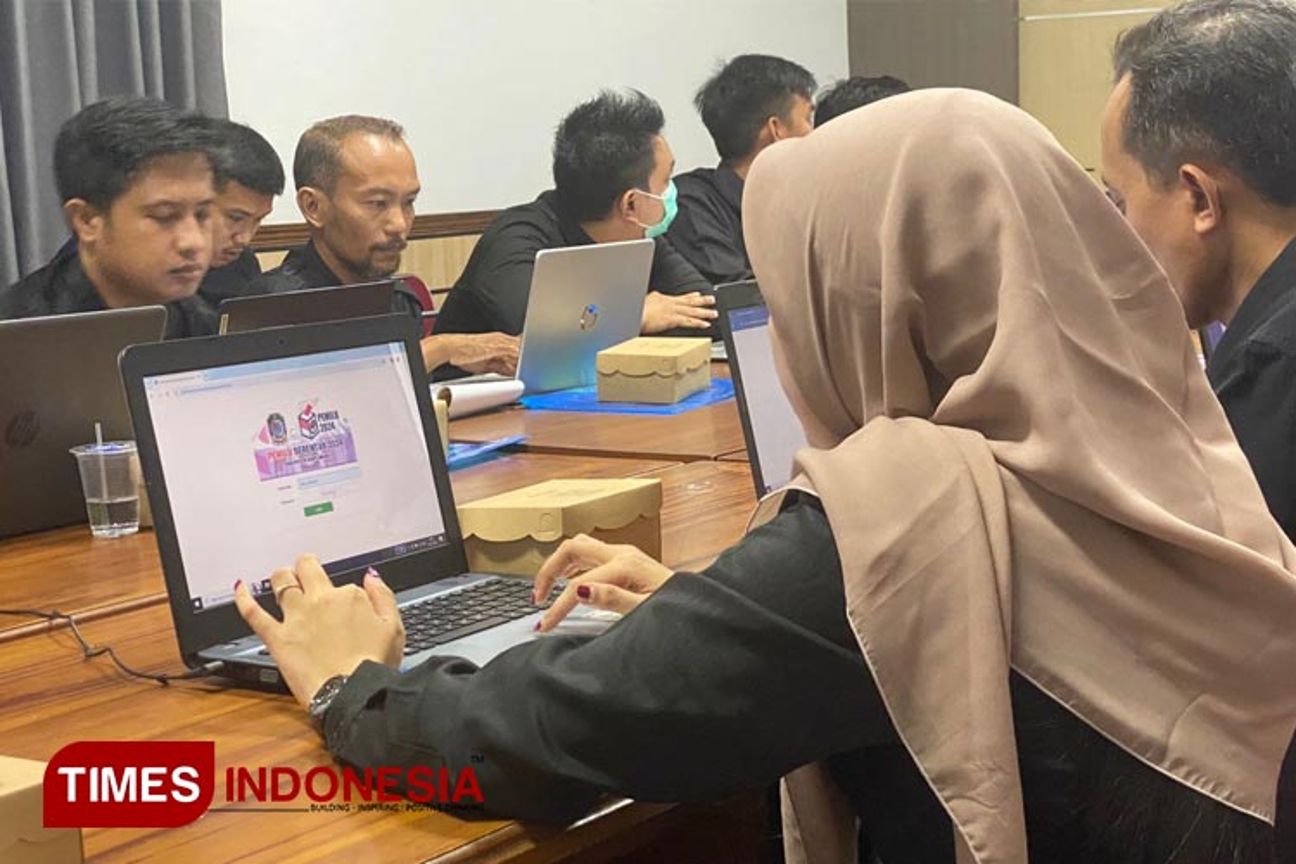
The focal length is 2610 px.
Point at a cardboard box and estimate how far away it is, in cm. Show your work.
Position in the image: (559, 520)
Edge pixels: (463, 538), (660, 505)
Size in pixels = sqrt((660 - 463)^2 + (538 - 505)^2) = 200 px
Actual size ≈ 16.9 cm
Distance = focal length * actual size / size in pixels = 2610 * 16.9 / 200 = 220.5 cm
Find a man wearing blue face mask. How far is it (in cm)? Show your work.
Position in the image: (586, 215)
Edge pixels: (441, 332), (669, 152)
Size in pixels = sqrt((669 - 441)^2 + (332 - 152)^2) = 290 px
Actual size ≈ 48.2 cm
Distance = focal length * actual size / size in pixels = 2610 * 48.2 / 290 = 433.8 cm
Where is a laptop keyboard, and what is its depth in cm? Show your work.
Position in the image: (465, 612)
Edge pixels: (405, 631), (529, 591)
Size in pixels = sqrt((529 - 405)^2 + (631 - 591)^2) = 130 px
Actual size ≈ 10.4 cm
Distance = focal length * actual size / size in pixels = 2610 * 10.4 / 130 = 208.8 cm
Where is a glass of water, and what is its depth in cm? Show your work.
Position in the image: (109, 488)
Edge pixels: (104, 443), (118, 536)
Size in pixels = sqrt((118 - 104)^2 + (536 - 443)^2) = 94 px
Actual size ≈ 9.2 cm
Distance = focal length * actual size / size in pixels = 2610 * 9.2 / 94 = 255.4 cm
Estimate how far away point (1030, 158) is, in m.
1.74
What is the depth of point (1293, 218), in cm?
230.2
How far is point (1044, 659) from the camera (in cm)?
168.1
